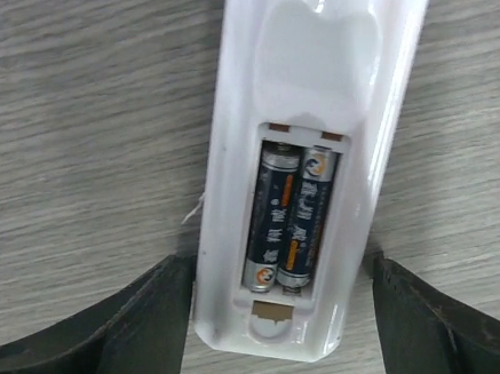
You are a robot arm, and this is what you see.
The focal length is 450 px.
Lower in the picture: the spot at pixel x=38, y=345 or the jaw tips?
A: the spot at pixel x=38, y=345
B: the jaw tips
A
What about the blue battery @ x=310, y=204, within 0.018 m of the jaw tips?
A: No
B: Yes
A
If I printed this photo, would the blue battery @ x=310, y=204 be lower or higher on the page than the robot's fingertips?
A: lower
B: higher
B
